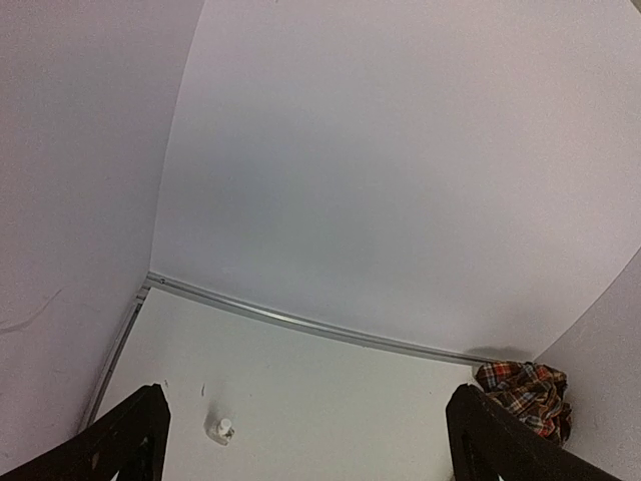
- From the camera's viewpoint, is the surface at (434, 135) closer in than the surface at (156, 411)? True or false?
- False.
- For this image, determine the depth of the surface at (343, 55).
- Roughly 18 in from the viewpoint.
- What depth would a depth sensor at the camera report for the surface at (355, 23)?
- Around 17 in.
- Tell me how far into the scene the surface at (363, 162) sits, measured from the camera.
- Somewhere near 22 in.
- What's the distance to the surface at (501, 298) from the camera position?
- 29 in, roughly.
